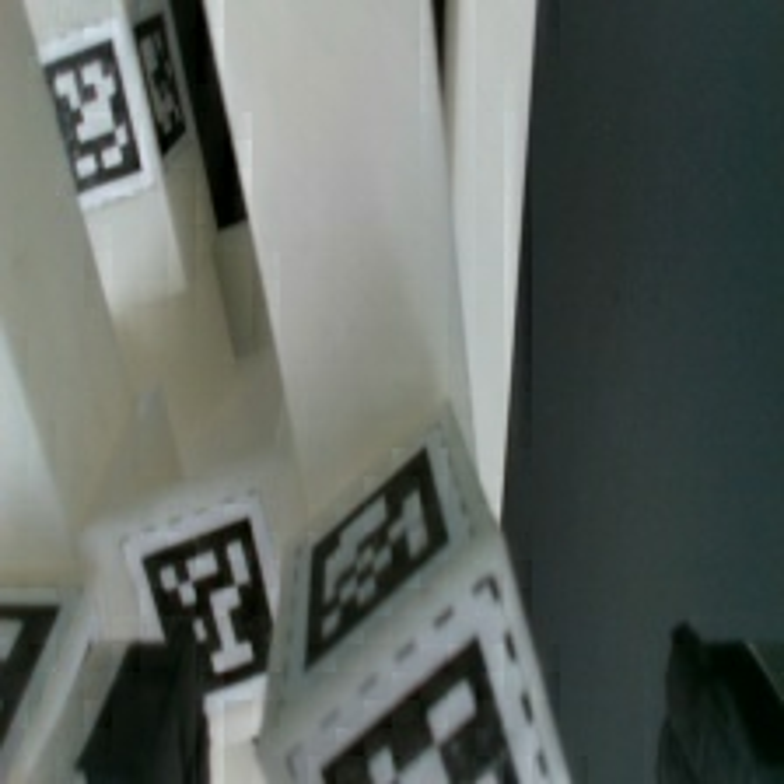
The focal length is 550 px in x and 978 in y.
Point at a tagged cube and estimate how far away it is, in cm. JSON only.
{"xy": [404, 652], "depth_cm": 5.9}
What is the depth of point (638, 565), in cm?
22.6
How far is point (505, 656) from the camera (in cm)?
6.0
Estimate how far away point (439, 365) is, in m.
0.09
